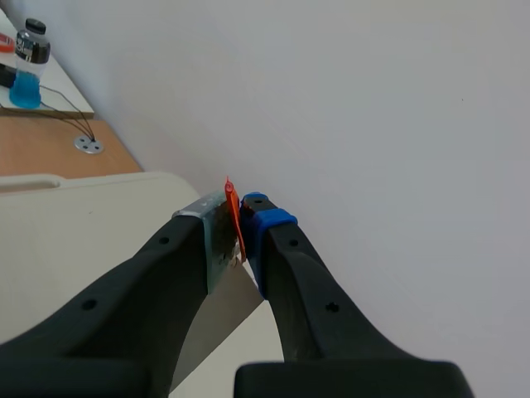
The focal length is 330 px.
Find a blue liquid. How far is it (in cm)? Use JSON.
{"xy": [25, 93], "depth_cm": 84.5}
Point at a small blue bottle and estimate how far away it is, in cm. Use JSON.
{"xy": [31, 50], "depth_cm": 76.7}
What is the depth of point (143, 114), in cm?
88.5
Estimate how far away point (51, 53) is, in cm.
112.5
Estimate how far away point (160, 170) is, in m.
0.883
